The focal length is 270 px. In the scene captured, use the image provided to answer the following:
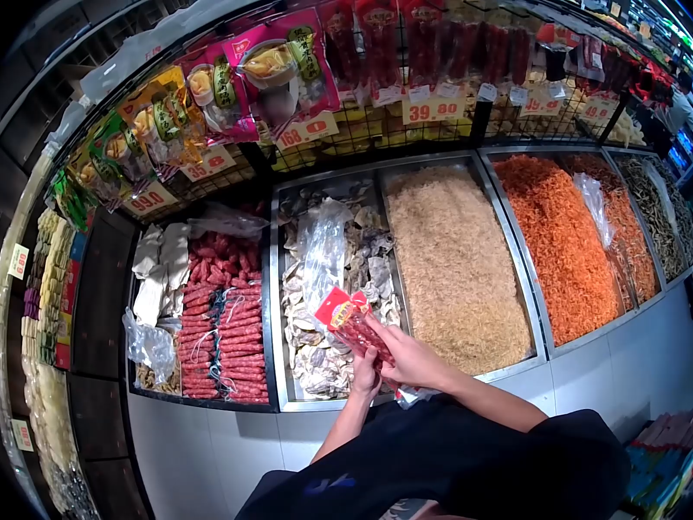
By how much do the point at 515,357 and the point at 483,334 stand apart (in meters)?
0.155

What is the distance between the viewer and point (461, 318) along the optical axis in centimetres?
63.6

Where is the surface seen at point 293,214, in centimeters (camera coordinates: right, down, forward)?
(-17.5, -15.0, 86.9)

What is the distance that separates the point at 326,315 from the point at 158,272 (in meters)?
0.867

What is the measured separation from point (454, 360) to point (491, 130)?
95.2 centimetres

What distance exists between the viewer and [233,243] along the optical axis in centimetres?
87.7

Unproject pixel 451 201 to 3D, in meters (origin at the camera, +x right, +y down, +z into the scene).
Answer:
(0.304, -0.172, 0.717)

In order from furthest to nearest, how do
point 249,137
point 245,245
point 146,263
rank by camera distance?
1. point 146,263
2. point 245,245
3. point 249,137

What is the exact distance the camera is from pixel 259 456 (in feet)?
4.757

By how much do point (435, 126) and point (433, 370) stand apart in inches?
34.83

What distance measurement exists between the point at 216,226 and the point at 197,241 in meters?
0.134

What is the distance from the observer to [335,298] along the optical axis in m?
0.520

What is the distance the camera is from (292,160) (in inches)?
37.44

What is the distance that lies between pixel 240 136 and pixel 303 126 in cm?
35.7

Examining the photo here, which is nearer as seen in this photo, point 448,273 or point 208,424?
point 448,273

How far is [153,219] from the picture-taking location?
3.543ft

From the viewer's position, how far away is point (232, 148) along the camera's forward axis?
88.1cm

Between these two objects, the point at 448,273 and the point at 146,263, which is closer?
the point at 448,273

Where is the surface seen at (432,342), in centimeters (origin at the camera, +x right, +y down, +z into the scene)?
(23.6, 23.0, 68.6)

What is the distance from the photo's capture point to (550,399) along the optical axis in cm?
120.3

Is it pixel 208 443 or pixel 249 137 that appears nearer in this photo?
pixel 249 137

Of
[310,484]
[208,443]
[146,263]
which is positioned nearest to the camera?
[310,484]

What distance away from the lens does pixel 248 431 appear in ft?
5.010
